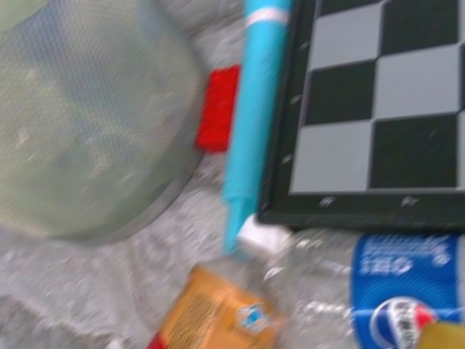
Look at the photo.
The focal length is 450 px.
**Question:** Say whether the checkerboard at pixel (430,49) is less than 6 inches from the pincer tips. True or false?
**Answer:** false

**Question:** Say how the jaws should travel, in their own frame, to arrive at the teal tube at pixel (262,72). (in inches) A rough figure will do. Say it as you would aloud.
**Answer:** two inches to the right / zero inches up / nine inches forward

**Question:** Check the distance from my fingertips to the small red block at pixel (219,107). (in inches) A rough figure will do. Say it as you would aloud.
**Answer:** ten inches

